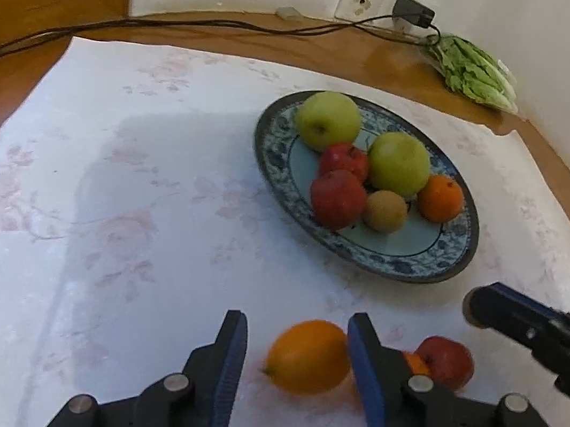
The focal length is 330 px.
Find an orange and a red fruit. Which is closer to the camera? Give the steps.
Orange: at (440, 198), depth ≈ 21.0 cm
Red fruit: at (339, 198), depth ≈ 17.1 cm
Compare the depths: 17.1 < 21.0
Closer: red fruit
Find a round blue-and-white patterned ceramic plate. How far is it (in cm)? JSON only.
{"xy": [422, 253], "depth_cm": 20.5}
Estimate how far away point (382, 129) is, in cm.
27.1
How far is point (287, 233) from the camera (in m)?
0.19
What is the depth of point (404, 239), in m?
0.21
